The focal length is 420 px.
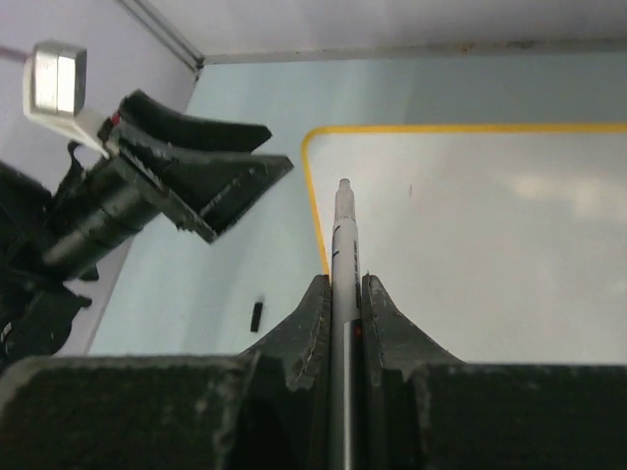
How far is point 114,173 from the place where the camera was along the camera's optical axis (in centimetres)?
32.2

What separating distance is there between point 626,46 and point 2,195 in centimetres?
67.8

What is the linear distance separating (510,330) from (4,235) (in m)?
0.414

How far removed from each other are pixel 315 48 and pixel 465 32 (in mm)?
265

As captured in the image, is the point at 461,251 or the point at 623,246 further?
the point at 461,251

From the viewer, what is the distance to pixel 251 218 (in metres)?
0.673

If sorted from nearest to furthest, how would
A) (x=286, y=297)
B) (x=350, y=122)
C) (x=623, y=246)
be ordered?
(x=623, y=246) → (x=286, y=297) → (x=350, y=122)

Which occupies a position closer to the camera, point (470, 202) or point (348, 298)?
point (348, 298)

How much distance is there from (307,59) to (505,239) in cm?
53.4

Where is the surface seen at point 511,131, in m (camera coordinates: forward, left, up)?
(0.298, -0.146, 0.076)

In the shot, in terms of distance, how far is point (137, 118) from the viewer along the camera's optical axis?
0.372 meters

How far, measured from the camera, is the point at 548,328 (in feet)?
1.185

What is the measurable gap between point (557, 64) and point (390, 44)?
10.10 inches

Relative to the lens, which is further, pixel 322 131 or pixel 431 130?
pixel 322 131

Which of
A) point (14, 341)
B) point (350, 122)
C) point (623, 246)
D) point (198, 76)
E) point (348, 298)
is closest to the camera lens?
point (348, 298)

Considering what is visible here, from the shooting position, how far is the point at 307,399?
6.5cm

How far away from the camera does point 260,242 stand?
2.128 feet

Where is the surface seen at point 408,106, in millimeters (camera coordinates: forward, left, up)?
(613, -141, 190)

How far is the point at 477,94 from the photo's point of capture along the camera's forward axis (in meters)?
0.569

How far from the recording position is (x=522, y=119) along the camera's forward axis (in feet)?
1.727

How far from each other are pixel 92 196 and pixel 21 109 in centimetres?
45.9

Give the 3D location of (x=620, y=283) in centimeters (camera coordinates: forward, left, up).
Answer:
(31.4, -24.5, -3.8)

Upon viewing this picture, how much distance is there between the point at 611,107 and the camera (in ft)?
1.576
